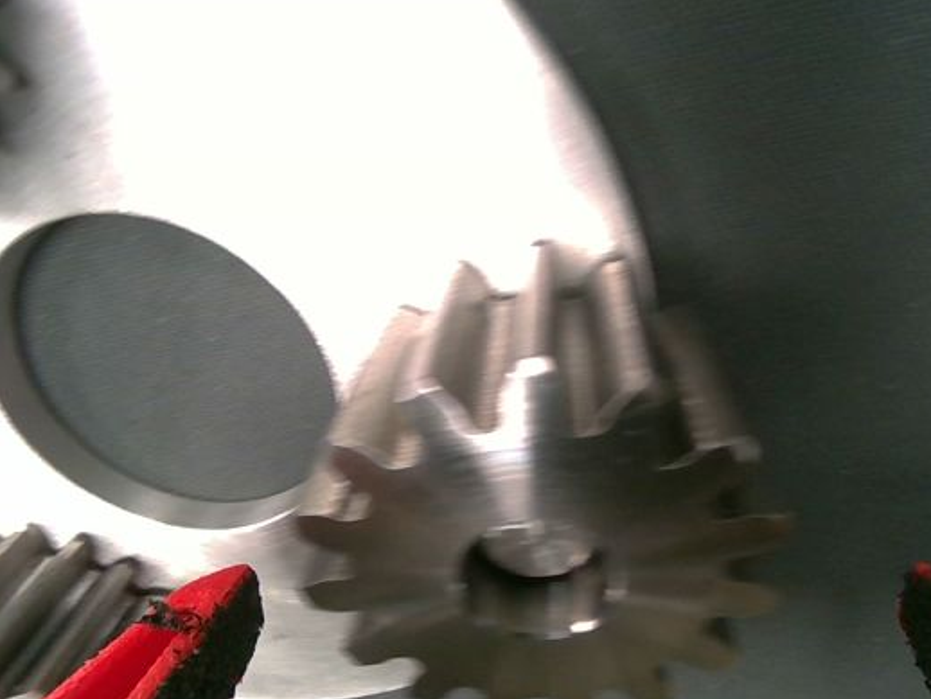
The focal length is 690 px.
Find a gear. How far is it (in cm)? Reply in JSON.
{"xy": [525, 489], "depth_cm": 6.9}
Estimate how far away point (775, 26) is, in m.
0.073
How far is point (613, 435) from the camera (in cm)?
6.5
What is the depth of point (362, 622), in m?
0.077
